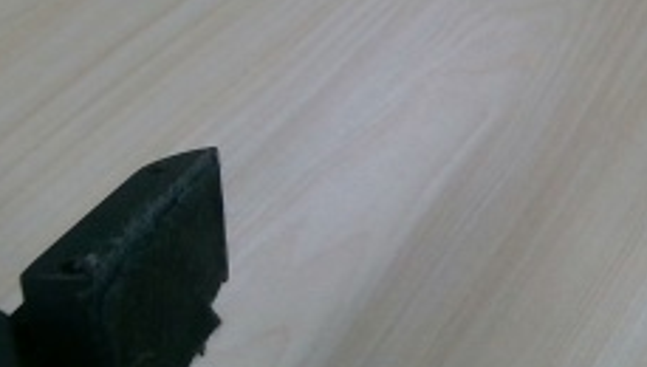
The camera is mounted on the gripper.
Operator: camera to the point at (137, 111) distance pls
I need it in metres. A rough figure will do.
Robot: approximately 0.26m
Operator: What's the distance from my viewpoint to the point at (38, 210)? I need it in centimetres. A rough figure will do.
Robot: approximately 24cm
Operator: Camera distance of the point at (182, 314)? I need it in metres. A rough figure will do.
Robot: approximately 0.08m
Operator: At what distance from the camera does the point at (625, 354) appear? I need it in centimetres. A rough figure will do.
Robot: approximately 20cm
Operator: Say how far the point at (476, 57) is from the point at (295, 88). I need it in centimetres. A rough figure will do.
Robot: approximately 8cm
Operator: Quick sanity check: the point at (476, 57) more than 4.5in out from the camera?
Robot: yes
